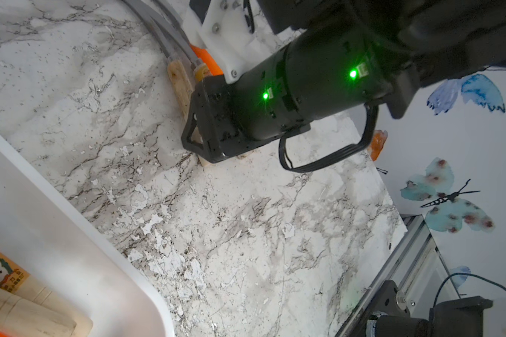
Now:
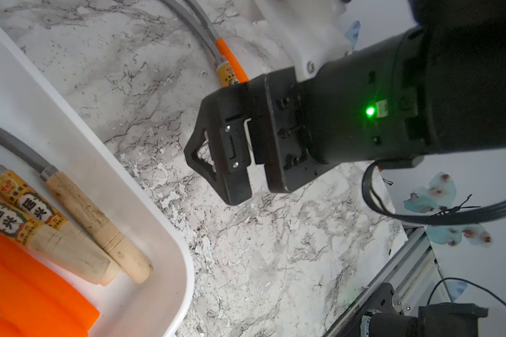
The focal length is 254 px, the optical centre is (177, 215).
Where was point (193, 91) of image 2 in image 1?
[169, 100]
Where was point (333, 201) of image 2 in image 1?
[328, 201]
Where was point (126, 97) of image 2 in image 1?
[94, 116]
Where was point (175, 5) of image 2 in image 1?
[142, 5]
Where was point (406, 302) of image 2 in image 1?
[411, 297]
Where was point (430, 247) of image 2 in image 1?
[430, 235]
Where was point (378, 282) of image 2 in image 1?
[380, 280]
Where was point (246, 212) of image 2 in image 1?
[237, 225]
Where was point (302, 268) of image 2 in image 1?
[300, 278]
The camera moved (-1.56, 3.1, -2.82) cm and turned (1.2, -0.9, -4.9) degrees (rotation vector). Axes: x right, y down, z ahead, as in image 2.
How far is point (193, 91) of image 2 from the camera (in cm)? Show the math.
In image 1: (169, 100)
Lens distortion: small, but non-square pixels can throw off triangulation
Depth by eye ≈ 35.3 cm
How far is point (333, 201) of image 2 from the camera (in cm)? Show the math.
In image 1: (328, 201)
Lens distortion: small
With the camera's turn undone = (328, 201) rotated by (-1.2, 0.9, 4.9) degrees = (334, 219)
Parallax in y = 219 - 201 = 18 px
Pixels from centre = 219 - 215 = 4 px
Depth = (focal length × move down - pixels from centre × move ahead) / parallax = (254 × 3.1 - 4 × (-2.82)) / 18 = (787.4 - (-11.28)) / 18 = 798.68 / 18 = 44.4 cm
